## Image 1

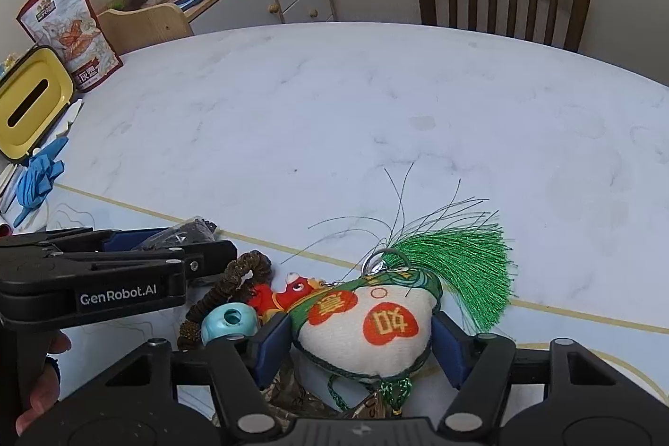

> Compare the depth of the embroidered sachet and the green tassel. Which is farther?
The green tassel lies farther out.
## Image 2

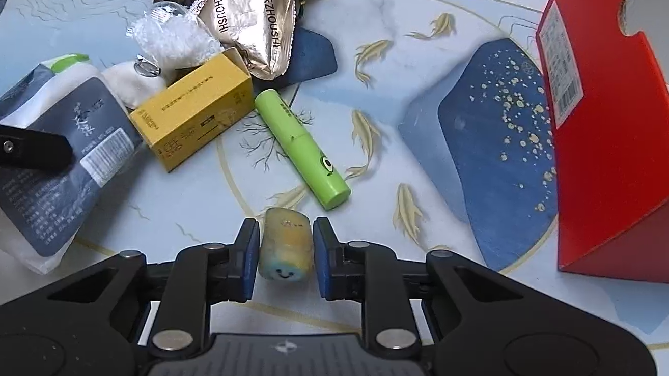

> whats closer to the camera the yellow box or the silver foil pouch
That would be the yellow box.
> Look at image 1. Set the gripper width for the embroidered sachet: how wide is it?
Looks like 5.4 cm.
